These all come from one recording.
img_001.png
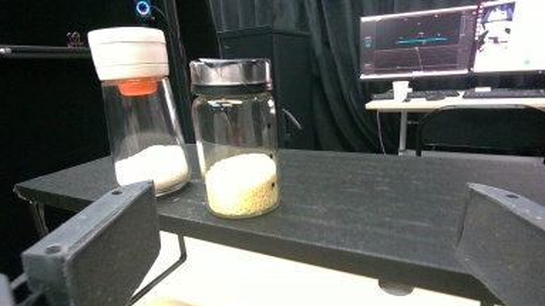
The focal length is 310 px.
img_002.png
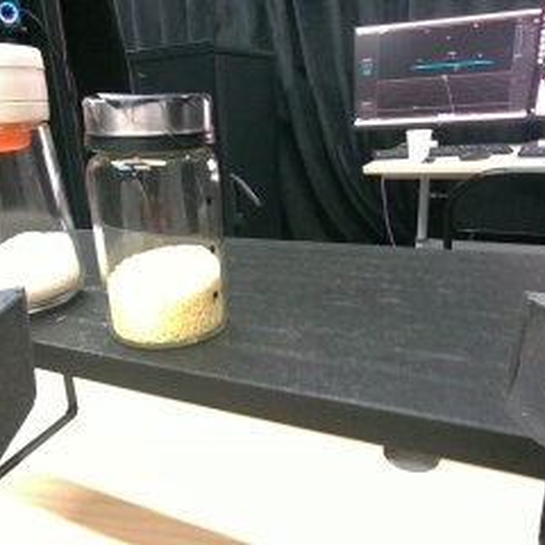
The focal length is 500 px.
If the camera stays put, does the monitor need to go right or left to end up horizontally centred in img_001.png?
left
